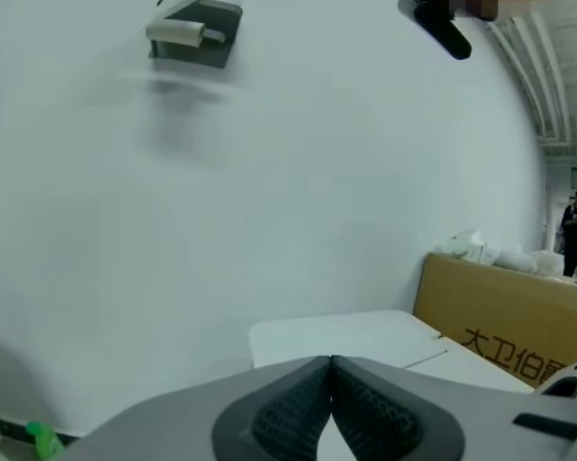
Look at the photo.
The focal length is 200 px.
Identify whichever of the wall at pixel column 236, row 182 and the spot at column 344, row 380 lies farther from the camera.
[A] the spot at column 344, row 380
[B] the wall at pixel column 236, row 182
-> [B] the wall at pixel column 236, row 182
Tell me the distance from the viewpoint to the spot at column 493, row 189.
[A] 78 cm
[B] 42 cm
-> [A] 78 cm
Is distance camera to the spot at column 225, row 211 smaller than 25 cm?
[A] No
[B] Yes
-> [A] No
Work out whether the spot at column 389, row 404 or the spot at column 255, row 276 is the more distant one.
[A] the spot at column 389, row 404
[B] the spot at column 255, row 276
-> [B] the spot at column 255, row 276
